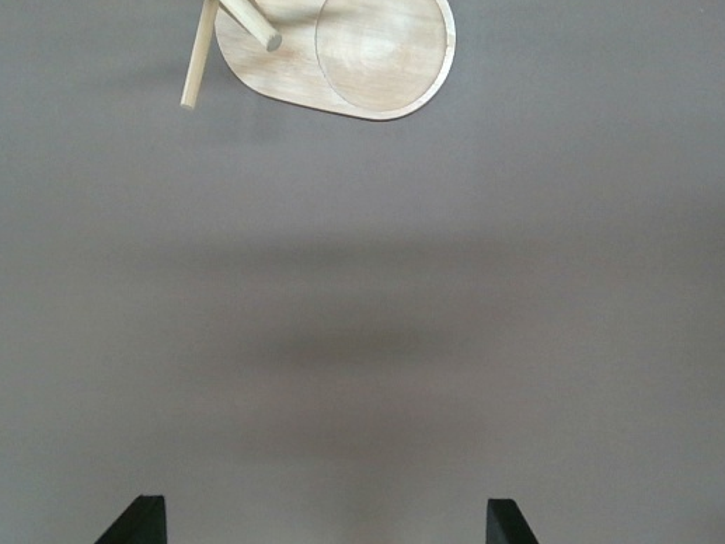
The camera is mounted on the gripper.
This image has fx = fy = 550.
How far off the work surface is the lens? ~0.542 m
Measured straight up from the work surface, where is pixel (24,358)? ~0.000 m
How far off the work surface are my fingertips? ~0.404 m
